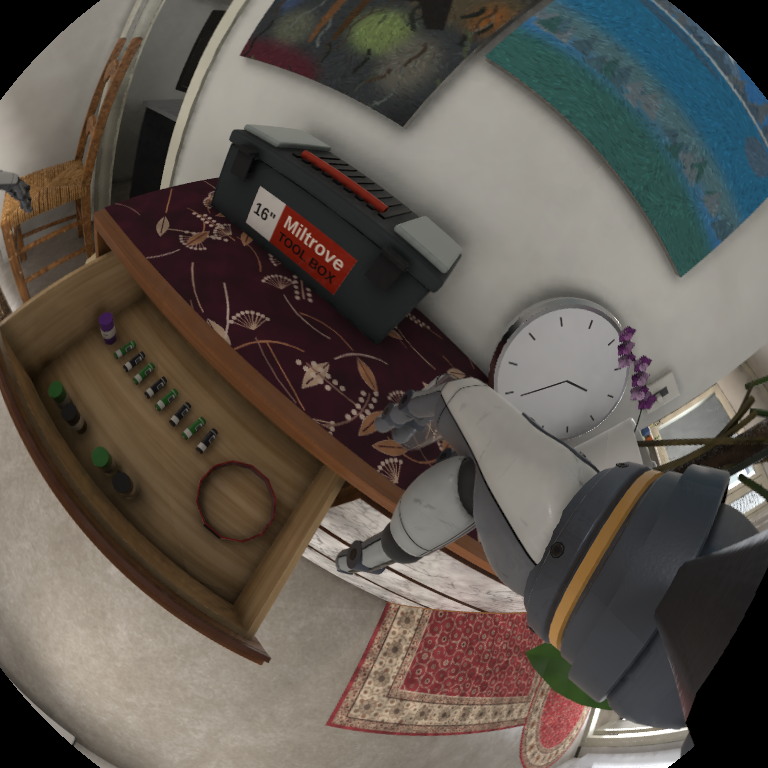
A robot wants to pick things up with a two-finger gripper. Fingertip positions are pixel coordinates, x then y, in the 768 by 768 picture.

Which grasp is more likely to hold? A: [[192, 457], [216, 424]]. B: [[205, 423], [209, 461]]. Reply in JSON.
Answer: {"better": "A", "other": "blocked"}

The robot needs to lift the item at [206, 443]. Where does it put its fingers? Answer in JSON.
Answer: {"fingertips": [[194, 455], [219, 429]]}

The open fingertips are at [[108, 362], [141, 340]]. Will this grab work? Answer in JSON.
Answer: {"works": true}

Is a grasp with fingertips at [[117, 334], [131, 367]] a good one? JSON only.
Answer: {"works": false, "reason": "blocked"}

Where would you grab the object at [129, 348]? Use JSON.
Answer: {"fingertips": [[110, 361], [140, 342]]}

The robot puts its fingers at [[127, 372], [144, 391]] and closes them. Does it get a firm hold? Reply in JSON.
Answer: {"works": false, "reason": "blocked"}

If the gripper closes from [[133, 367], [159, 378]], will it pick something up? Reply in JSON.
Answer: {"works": false, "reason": "blocked"}

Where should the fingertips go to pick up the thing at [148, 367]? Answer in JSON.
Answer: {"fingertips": [[133, 387], [155, 363]]}

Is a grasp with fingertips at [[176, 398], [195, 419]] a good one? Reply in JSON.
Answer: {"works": false, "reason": "blocked"}

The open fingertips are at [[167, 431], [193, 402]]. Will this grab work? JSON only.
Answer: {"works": true}

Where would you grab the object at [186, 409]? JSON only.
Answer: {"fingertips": [[165, 423], [195, 408]]}

